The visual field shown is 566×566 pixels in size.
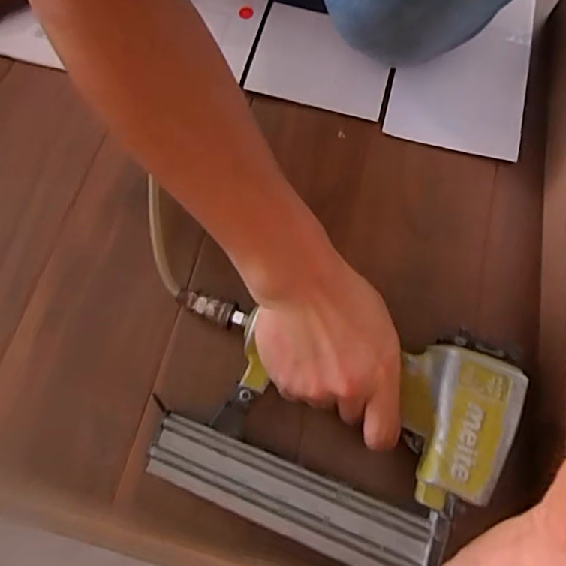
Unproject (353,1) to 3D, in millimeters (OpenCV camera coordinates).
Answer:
(60, -236, 405)

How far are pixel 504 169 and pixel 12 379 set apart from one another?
458mm

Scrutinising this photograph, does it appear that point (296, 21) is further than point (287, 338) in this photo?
Yes

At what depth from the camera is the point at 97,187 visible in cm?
47.8

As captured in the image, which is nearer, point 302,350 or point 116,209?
point 302,350

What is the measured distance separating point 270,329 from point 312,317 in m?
0.032

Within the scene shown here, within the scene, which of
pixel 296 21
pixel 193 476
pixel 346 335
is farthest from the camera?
pixel 296 21

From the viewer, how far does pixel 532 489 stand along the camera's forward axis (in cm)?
38.1

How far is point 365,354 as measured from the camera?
35.3 centimetres

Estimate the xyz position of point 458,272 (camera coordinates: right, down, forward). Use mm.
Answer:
(156, -11, 462)

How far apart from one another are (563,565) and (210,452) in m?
0.230

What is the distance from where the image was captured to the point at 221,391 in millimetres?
445

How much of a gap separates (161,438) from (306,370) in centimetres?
12.3

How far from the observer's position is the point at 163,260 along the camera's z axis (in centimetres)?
44.3

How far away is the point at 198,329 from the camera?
449mm

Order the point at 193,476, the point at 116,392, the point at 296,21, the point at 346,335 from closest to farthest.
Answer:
the point at 346,335 < the point at 193,476 < the point at 116,392 < the point at 296,21

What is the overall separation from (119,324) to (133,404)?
0.064 metres

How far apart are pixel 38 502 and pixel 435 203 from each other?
39.6 cm

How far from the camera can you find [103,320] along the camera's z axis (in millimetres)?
453

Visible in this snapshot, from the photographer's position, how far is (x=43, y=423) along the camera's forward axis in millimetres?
436

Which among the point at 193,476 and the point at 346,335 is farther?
the point at 193,476

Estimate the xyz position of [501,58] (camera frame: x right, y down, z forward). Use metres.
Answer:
(0.228, -0.233, 0.504)

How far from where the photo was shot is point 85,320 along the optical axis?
1.477ft
